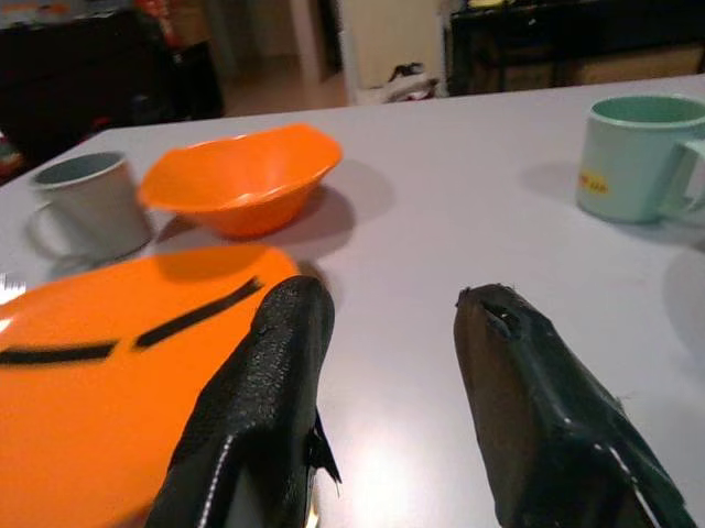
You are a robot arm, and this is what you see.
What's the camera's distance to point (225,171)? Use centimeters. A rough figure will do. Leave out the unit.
46
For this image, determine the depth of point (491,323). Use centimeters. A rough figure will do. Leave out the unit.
8
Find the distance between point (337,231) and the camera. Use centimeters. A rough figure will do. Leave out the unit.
39
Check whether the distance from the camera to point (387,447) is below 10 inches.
yes
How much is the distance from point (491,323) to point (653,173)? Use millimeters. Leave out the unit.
312
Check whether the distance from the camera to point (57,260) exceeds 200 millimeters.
yes
